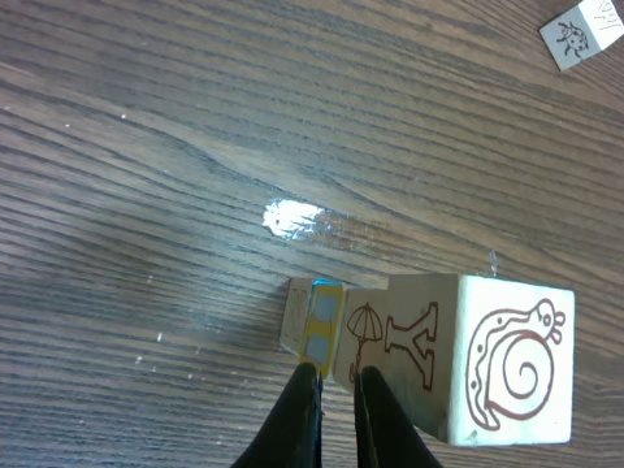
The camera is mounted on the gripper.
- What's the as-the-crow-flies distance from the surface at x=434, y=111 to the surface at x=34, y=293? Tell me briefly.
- approx 8 inches
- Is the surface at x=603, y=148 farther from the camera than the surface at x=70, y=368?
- yes
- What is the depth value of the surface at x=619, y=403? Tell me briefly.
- I'd estimate 10 inches.
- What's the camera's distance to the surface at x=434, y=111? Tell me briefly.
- Estimated at 9 inches.
